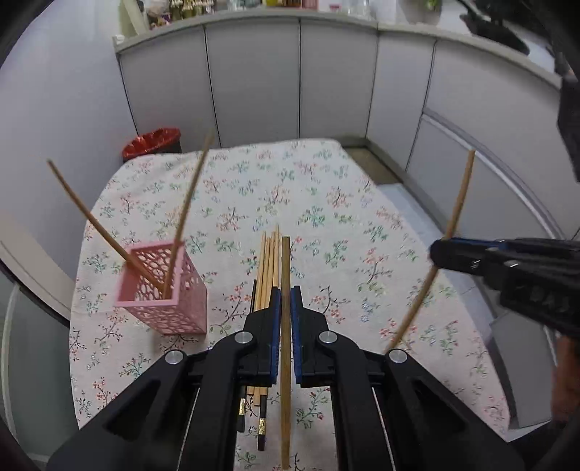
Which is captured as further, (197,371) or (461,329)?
(461,329)

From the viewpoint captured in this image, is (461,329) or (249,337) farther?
(461,329)

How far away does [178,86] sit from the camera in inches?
27.80

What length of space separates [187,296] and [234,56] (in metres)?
0.949

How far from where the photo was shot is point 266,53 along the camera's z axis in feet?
2.287

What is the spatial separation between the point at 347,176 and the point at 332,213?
12.2 cm

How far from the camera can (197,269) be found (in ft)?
1.003

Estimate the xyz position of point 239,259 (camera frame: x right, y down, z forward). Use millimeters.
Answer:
(-68, 29, 318)

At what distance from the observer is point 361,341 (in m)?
0.234

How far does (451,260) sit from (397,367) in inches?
4.23

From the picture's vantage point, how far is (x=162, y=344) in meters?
0.230

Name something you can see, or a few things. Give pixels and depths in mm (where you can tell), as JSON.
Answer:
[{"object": "red-lined bin", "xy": [152, 141], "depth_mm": 766}, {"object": "floral cloth", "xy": [326, 225], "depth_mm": 359}, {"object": "pink perforated holder", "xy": [163, 290]}, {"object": "wooden chopstick", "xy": [285, 275]}]

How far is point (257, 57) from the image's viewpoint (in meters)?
0.703

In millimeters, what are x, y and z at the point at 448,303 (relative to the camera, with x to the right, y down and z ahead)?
(234, 93, 250)

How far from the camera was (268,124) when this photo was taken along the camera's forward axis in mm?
967

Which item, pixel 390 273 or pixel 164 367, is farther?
pixel 390 273

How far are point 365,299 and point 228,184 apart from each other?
0.330 metres

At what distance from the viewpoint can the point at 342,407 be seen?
49mm
